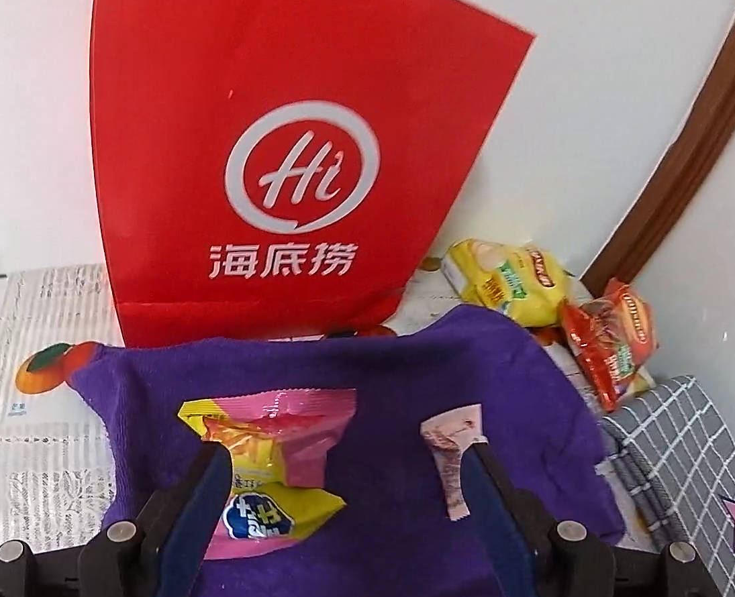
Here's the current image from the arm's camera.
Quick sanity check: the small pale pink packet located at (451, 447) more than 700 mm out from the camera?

no

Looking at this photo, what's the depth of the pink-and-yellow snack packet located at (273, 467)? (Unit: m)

0.186

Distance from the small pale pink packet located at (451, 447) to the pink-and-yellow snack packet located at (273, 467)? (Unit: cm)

13.4

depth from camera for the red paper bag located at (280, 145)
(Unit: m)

0.195

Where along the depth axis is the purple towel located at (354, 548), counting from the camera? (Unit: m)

0.216

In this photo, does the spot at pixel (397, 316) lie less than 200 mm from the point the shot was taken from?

no

